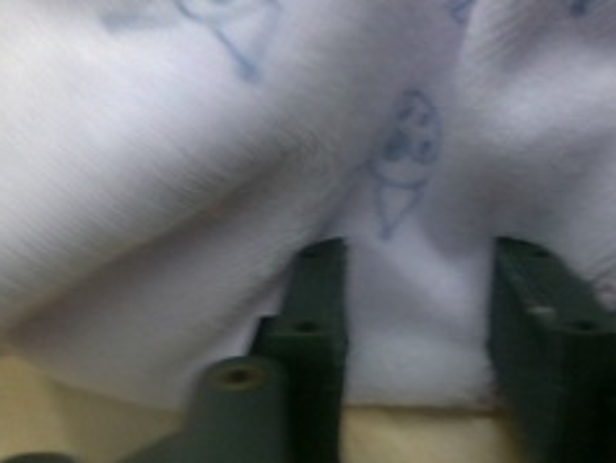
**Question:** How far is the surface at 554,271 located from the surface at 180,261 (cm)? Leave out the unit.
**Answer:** 6.5

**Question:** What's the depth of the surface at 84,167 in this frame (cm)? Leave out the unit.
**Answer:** 9.0

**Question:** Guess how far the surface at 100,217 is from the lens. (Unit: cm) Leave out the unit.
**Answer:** 9.1

